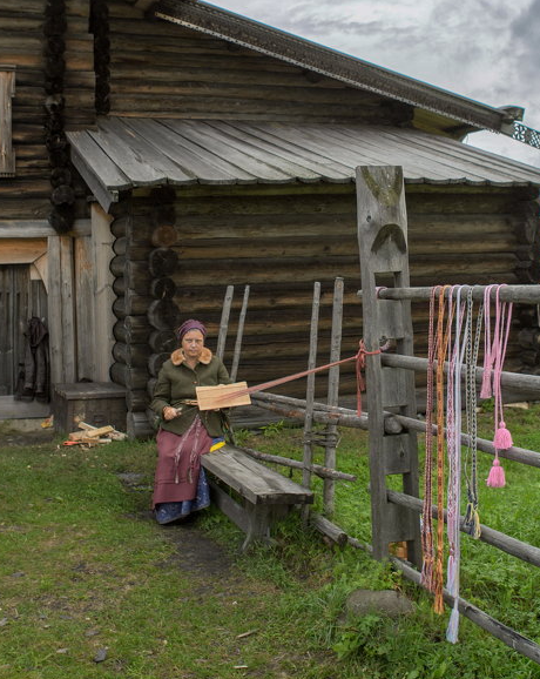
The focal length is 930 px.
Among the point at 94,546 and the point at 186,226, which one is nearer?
the point at 94,546

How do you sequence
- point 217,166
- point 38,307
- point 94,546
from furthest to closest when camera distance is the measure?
point 38,307 > point 217,166 > point 94,546

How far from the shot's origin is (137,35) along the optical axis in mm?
12620

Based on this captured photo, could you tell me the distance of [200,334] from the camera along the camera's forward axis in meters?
7.11

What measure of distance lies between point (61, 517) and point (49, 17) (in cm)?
705

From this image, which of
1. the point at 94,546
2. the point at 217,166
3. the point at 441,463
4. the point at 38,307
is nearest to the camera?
the point at 441,463

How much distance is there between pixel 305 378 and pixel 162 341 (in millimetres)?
1969

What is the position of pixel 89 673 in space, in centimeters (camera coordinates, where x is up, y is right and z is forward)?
(-159, -86, 445)

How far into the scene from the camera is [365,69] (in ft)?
43.5

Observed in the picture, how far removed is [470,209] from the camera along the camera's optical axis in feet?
39.4

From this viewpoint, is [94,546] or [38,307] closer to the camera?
[94,546]

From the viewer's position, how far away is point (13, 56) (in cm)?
1162

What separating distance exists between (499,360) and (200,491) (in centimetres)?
353

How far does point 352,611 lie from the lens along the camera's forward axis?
15.0 feet

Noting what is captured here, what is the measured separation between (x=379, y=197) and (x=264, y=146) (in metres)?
6.78

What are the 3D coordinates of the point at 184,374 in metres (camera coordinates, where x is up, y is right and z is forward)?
(-0.27, -0.66, 7.23)

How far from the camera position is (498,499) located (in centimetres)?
685

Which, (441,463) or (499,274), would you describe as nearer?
(441,463)

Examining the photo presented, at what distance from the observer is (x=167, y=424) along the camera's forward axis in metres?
7.16

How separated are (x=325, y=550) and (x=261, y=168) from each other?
5541mm

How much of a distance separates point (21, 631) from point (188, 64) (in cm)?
957

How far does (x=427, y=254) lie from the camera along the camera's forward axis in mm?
11799

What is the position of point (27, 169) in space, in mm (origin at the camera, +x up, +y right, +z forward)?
(2126, -3036, 11845)
